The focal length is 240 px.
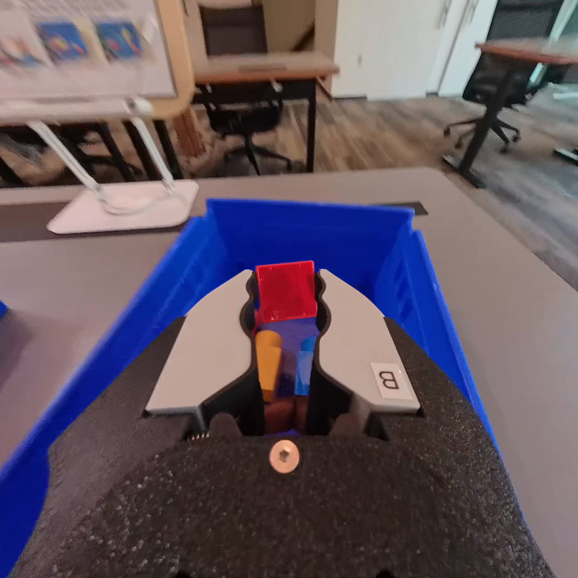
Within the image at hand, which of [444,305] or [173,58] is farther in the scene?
[173,58]

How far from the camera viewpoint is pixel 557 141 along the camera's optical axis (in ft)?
7.941

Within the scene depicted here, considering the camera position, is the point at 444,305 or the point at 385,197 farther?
the point at 385,197

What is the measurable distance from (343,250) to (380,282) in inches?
2.23

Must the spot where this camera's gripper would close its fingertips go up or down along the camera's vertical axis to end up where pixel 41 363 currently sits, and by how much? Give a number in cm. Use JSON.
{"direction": "down", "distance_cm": 8.5}

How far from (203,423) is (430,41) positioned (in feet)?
17.013

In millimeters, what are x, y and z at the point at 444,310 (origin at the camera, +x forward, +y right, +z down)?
(154, 99, 14)

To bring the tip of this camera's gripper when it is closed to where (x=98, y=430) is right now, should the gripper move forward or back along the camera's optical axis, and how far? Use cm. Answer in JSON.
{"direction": "back", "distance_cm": 8.7}

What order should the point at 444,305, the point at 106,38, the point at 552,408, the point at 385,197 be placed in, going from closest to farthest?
the point at 444,305 → the point at 552,408 → the point at 106,38 → the point at 385,197

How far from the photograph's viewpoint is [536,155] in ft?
7.263

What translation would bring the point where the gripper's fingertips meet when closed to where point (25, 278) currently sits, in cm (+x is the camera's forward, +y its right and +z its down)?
(18.6, -35.7, -0.5)

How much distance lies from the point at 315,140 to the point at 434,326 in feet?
9.918

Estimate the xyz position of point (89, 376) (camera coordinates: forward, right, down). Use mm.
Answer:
(137, -113, 50)

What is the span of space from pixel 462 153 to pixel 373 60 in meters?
2.360

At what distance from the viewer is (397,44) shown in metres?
3.368

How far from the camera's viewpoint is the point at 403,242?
23.5 centimetres

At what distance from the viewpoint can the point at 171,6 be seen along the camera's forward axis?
0.277 metres

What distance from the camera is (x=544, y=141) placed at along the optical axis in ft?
7.986

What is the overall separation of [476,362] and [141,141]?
7.185 ft

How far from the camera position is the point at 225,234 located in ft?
0.932

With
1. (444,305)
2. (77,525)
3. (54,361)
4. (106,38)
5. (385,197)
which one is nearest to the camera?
(77,525)

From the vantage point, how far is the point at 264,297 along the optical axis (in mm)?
132

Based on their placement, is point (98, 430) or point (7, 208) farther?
point (7, 208)

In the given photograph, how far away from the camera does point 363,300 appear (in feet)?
0.338

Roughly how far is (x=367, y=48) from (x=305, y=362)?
15.732ft

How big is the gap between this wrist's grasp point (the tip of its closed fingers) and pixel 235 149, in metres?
2.418

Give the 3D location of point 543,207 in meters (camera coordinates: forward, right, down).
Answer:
(1.645, 1.725, -0.553)
